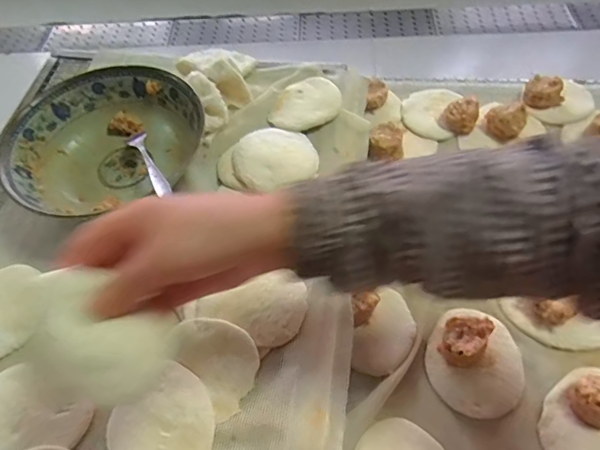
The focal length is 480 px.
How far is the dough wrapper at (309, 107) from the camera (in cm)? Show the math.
Endpoints: (267, 120), (340, 92)
Actual size ≈ 9.0 cm
Size in pixels = √((340 - 267)² + (120 - 92)²) = 78 px
Depth = focal length × actual size / size in pixels = 480 × 9.0 / 78 = 55.4 cm
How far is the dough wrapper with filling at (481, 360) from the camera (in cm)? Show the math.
Endpoints: (474, 309), (474, 418)
Actual size ≈ 9.4 cm
Size in pixels = 418 - 309 = 109 px
Depth = focal length × actual size / size in pixels = 480 × 9.4 / 109 = 41.4 cm
